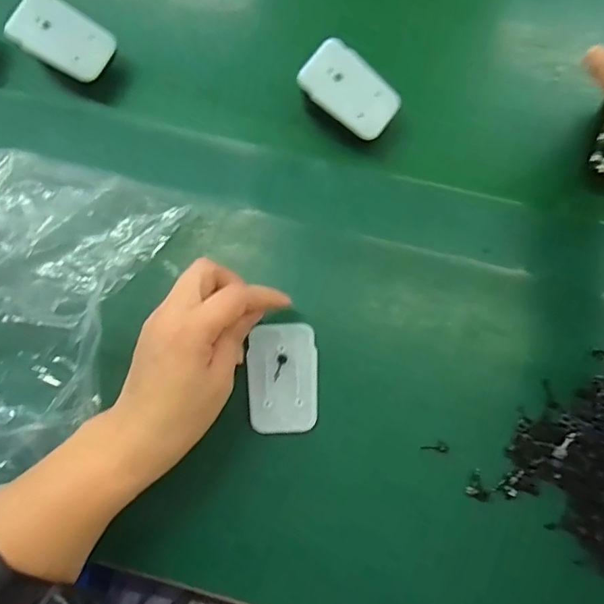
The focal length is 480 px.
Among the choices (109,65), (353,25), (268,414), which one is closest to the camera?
(268,414)

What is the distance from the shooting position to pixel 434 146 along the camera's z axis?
0.756 m

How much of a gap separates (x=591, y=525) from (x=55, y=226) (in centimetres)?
40.0

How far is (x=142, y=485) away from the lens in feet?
0.871

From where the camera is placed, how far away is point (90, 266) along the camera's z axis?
1.122 ft

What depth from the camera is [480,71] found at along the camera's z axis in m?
0.698

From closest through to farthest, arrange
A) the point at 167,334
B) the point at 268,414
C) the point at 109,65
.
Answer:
the point at 167,334
the point at 268,414
the point at 109,65

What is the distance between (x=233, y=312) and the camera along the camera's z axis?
0.900 ft

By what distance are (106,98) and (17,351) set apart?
0.690ft

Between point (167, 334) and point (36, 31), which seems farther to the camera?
point (36, 31)

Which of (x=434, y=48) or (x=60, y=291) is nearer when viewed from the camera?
(x=60, y=291)

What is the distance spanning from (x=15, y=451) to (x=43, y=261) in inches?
4.99

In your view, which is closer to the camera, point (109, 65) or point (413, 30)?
point (109, 65)

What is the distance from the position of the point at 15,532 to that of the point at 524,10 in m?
0.782

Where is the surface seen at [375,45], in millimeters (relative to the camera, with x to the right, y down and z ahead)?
(103, -360, 676)

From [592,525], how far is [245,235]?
285mm

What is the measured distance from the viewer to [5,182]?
323 mm

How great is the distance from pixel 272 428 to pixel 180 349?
0.090 meters

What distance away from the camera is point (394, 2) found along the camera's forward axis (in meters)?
0.642

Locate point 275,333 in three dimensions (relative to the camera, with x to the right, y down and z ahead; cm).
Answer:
(-1.8, 2.1, 32.5)

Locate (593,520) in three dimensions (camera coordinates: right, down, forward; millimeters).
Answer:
(176, 132, 293)

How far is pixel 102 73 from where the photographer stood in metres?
0.364

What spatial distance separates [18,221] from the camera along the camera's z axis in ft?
1.104
